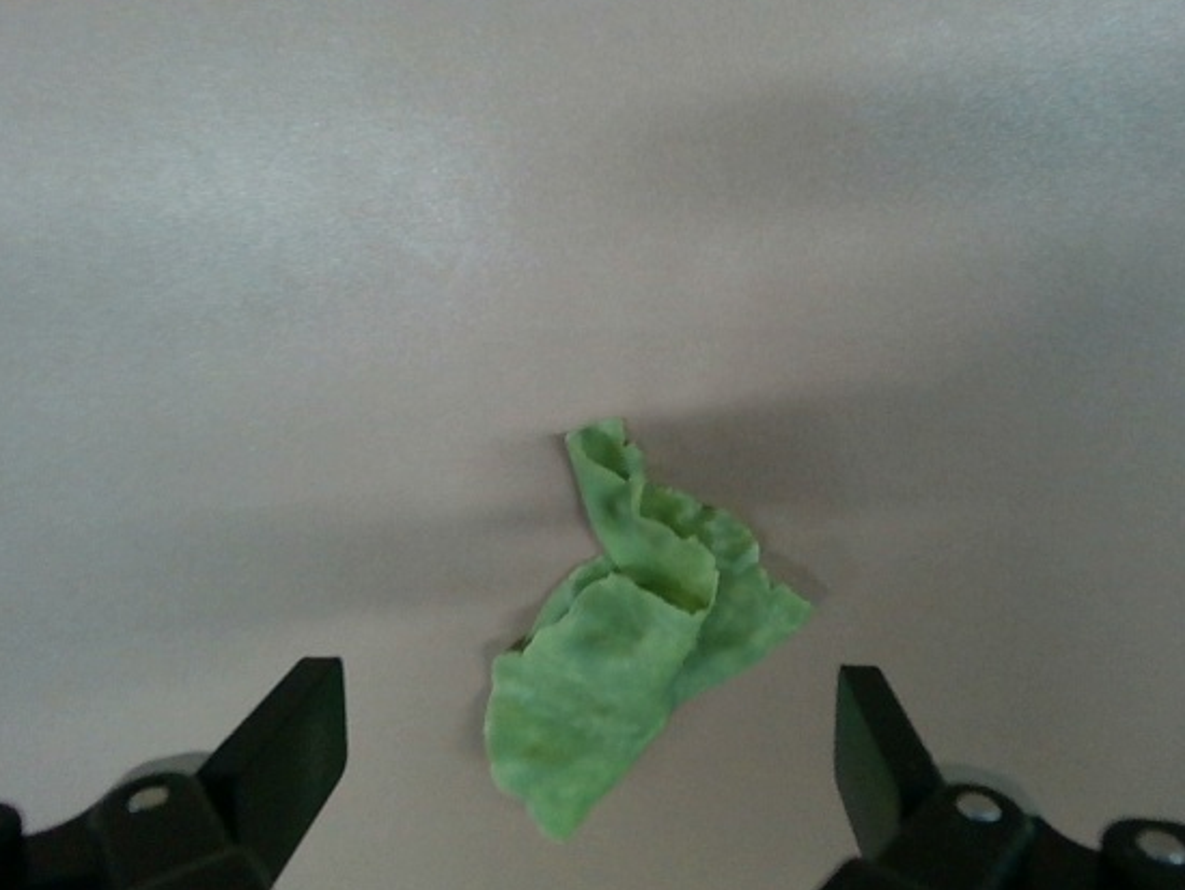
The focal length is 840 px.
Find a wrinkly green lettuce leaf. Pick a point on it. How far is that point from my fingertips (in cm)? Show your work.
Where the fingertips would meet: pixel (592, 706), depth ≈ 16.4 cm
Wrinkly green lettuce leaf: pixel (634, 660), depth ≈ 24.6 cm
Ahead = object depth − fingertip depth = 24.6 − 16.4 = 8.2 cm
Right of the fingertips ≈ 0.7 cm
Down from the fingertips ≈ 1.7 cm
Total distance = √(ahead² + right² + down²) = √(8.2² + 0.7² + 1.7²) = 8.4 cm
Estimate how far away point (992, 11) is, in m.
0.224
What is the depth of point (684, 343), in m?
0.244
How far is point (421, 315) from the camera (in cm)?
24.0
